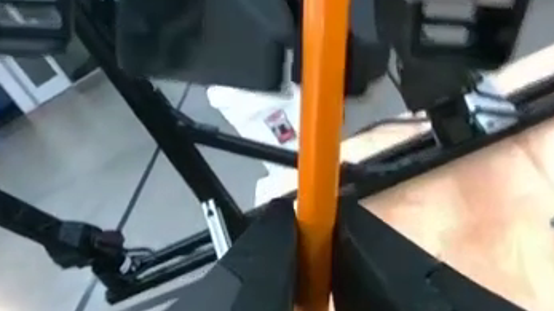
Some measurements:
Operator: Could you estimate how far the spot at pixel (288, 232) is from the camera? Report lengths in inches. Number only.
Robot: 3.5
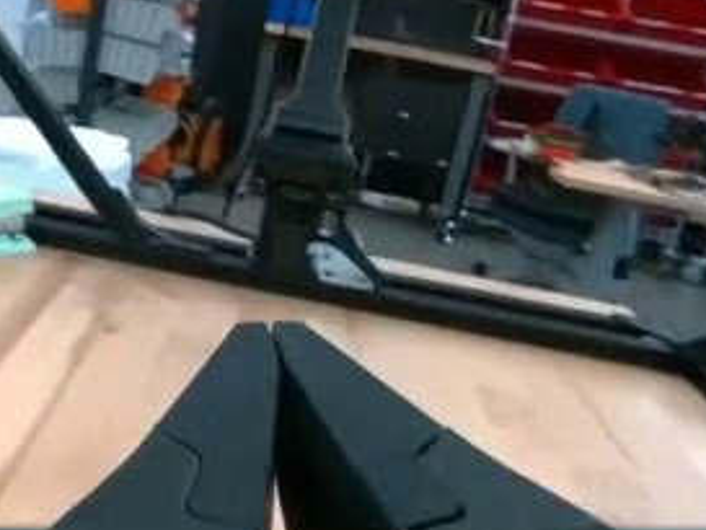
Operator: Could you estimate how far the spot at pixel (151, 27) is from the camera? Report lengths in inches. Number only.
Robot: 105.3
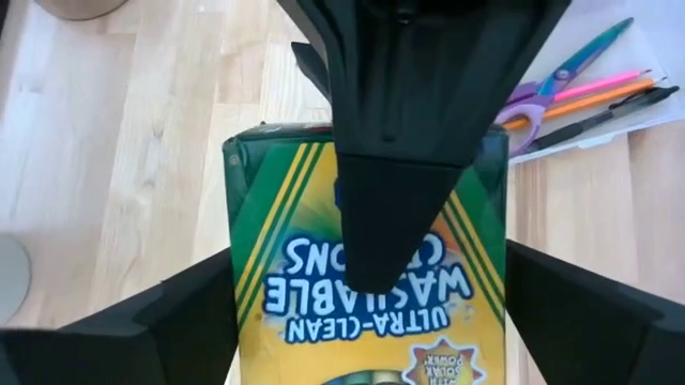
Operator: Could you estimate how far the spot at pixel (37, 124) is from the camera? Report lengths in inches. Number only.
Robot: 13.9
